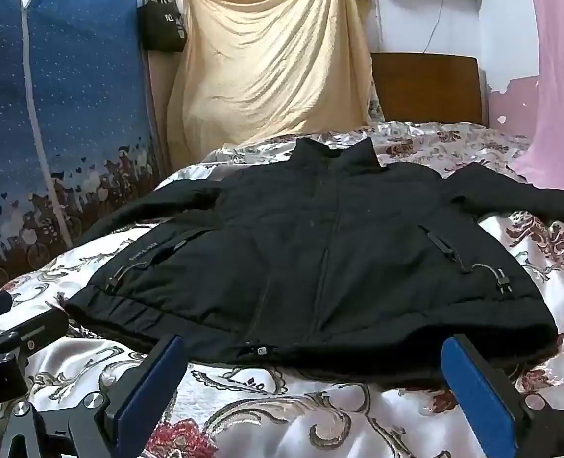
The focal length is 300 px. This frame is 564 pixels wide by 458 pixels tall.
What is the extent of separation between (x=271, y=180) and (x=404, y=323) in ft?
1.690

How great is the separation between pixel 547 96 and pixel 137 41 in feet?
5.844

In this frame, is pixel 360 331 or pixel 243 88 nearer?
pixel 360 331

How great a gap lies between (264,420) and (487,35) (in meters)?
2.208

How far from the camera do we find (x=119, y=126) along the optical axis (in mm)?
1145

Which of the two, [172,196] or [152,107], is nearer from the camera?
[172,196]

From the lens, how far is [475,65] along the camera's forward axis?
1461 millimetres

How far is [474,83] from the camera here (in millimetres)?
1502

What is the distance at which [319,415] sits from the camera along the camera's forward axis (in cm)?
12.6

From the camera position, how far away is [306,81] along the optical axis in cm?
149.1

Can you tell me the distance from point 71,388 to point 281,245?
27.8cm

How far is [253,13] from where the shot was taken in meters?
1.566

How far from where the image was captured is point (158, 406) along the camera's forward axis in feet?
0.262

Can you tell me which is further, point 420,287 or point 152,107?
point 152,107

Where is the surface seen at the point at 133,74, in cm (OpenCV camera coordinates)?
(-74.0, -75.9, 121.2)

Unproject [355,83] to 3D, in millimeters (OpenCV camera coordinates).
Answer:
(429, -914, 1683)

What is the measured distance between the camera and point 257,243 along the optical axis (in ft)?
1.200

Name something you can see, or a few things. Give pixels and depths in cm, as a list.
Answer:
- wooden headboard [427,84]: 160.4 cm
- floral bedspread [358,432]: 11.7 cm
- black jacket [309,261]: 33.0 cm
